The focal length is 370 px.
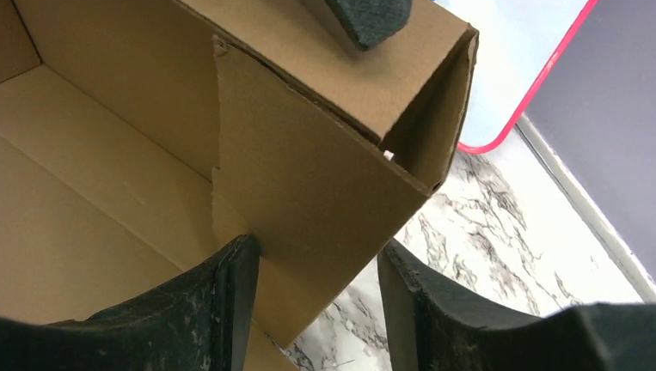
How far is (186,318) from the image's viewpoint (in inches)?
2.87

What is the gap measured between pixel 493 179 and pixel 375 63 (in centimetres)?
29.7

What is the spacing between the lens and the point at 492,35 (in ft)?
0.961

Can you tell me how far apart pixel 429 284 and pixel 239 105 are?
6.5 centimetres

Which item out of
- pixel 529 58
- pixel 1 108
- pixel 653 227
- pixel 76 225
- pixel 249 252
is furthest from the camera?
pixel 653 227

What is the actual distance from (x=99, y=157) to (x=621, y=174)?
0.437m

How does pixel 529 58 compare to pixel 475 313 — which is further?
pixel 529 58

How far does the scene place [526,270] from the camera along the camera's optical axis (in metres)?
0.295

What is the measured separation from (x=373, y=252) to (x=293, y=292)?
0.067 meters

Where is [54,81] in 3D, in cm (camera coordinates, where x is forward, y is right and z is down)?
(26.3, -19.3, -7.4)

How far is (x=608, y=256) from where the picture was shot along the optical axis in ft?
1.079

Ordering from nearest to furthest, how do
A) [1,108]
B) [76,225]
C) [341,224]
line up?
1. [341,224]
2. [76,225]
3. [1,108]

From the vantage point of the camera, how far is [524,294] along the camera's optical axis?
0.282m

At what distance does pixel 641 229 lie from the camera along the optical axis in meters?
0.337

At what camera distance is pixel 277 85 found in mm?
80

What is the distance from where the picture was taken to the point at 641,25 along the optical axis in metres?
0.312

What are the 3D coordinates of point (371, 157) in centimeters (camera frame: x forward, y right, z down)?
(7.6, 0.9, -0.6)

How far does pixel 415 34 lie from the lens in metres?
0.090

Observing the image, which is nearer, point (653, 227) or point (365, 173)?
point (365, 173)

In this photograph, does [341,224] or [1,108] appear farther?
[1,108]

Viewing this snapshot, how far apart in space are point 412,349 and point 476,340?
37 millimetres

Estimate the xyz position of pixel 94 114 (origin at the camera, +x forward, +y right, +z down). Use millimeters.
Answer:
(259, -162, -49)

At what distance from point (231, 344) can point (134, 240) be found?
0.153 metres
